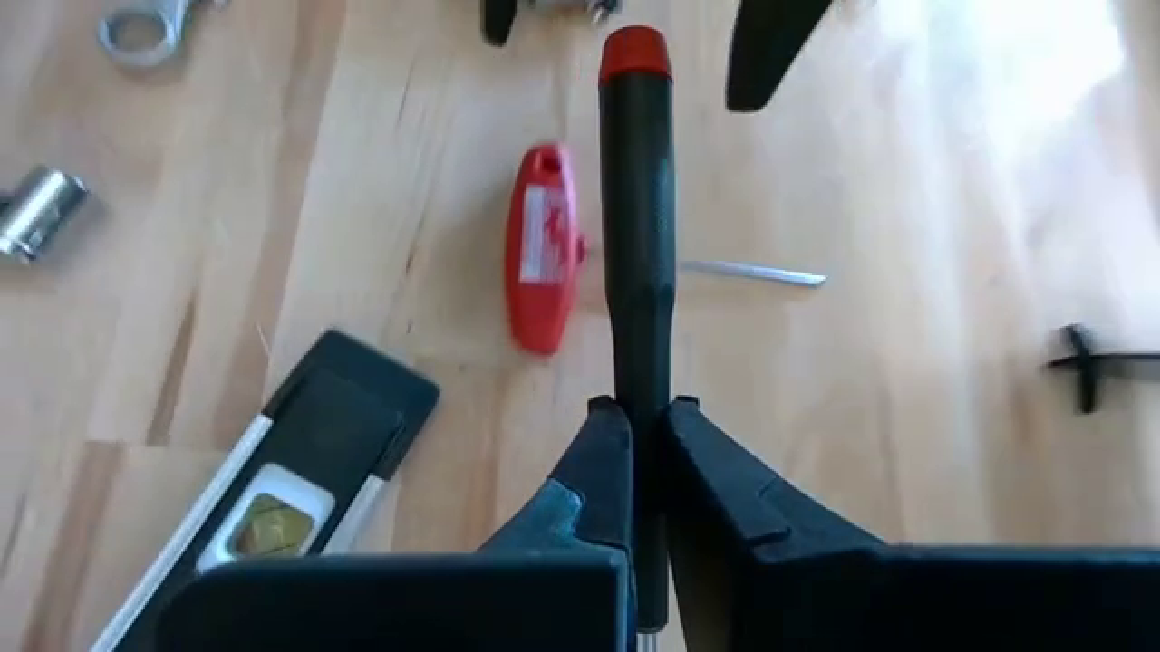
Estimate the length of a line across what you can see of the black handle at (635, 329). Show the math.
Real span ~ 1.0 cm
Edge pixels: (612, 330), (670, 328)
Span in the image = sqrt((670 - 612)**2 + (330 - 328)**2) = 58 px
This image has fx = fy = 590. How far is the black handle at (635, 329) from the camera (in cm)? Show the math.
Depth = focal length * real span / span in the image = 590 * 1.0 / 58 = 10.2 cm
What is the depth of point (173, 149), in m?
0.191
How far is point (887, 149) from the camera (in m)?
0.266
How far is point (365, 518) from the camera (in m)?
0.172
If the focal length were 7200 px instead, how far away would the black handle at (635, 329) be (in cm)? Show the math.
Depth = focal length * real span / span in the image = 7200 * 1.0 / 58 = 124.1 cm
